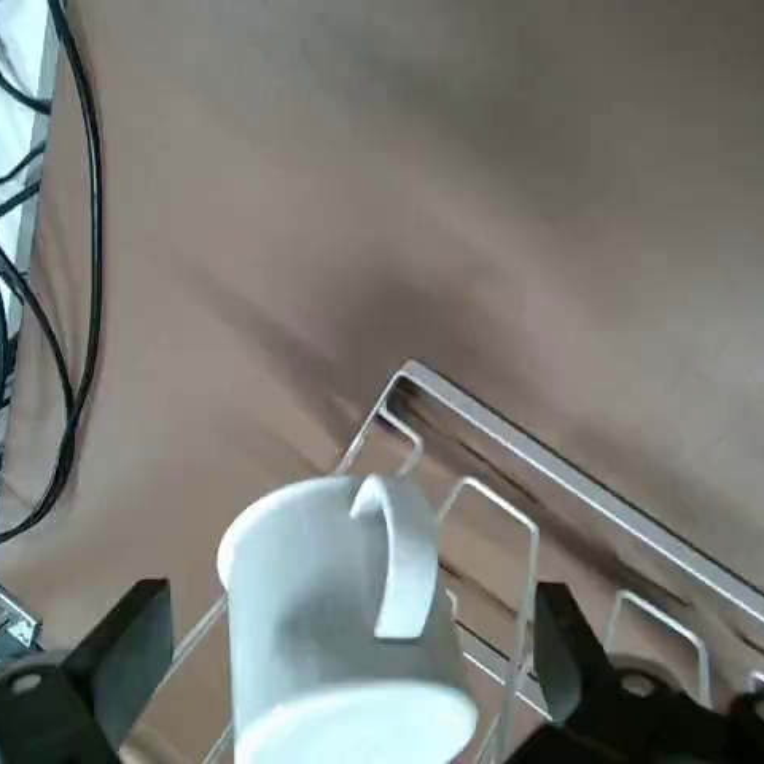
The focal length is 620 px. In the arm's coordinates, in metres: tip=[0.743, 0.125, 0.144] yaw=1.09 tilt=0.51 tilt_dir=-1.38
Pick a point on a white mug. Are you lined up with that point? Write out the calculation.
White mug: pixel (347, 631)
Going straight down, the gripper lands at: (356, 590)
Gap right in the image ≈ 0.002 m
Gap up in the image ≈ -0.004 m
Image right, in the arm's axes = (cos(yaw), sin(yaw)) = (cos(1.09), sin(1.09)) = (0.462, 0.887)
Image up, in the arm's axes = (-sin(yaw), cos(yaw)) = (-0.887, 0.462)
Move = gap right * image right + gap up * image up = 0.002 * (0.462, 0.887) + (-0.004) * (-0.887, 0.462) = (0.004, 0.000) m
Target = tip + move = (0.743, 0.125) + (0.004, 0.000) = (0.747, 0.125) m
Distance to move = sqrt(0.004^2 + 0.000^2) = 0.004 m
Lined up (within 0.02 m)? 0.004 < 0.02, so yes
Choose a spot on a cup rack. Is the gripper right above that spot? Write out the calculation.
Cup rack: pixel (627, 516)
Going straight down, the gripper lands at: (356, 590)
Gap right in the image ≈ 0.060 m
Gap up in the image ≈ -0.052 m, after correcting for the viewing angle (in raw pixels, the point is above the landing spot)
Image right, in the arm's axes = (cos(yaw), sin(yaw)) = (cos(1.09), sin(1.09)) = (0.462, 0.887)
Image up, in the arm's axes = (-sin(yaw), cos(yaw)) = (-0.887, 0.462)
Move = gap right * image right + gap up * image up = 0.060 * (0.462, 0.887) + (-0.052) * (-0.887, 0.462) = (0.074, 0.029) m
Target = tip + move = (0.743, 0.125) + (0.074, 0.029) = (0.817, 0.154) m
Distance to move = sqrt(0.074^2 + 0.029^2) = 0.079 m
Lined up (within 0.02 m)? 0.079 >= 0.02, so no
